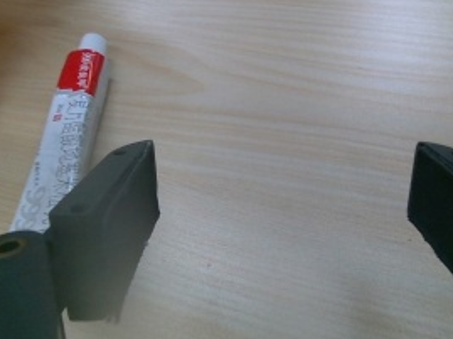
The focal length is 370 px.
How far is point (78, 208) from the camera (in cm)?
6.7
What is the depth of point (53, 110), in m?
0.17
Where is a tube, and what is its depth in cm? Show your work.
Pixel: (66, 135)
Endpoints: (44, 128), (93, 145)
Size in the image = √((93 - 44)² + (145 - 128)²) = 52 px
Real size ≈ 2.2 cm
Distance = focal length × real size / size in the image = 370 × 2.2 / 52 = 15.7 cm
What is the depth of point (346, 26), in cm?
21.9
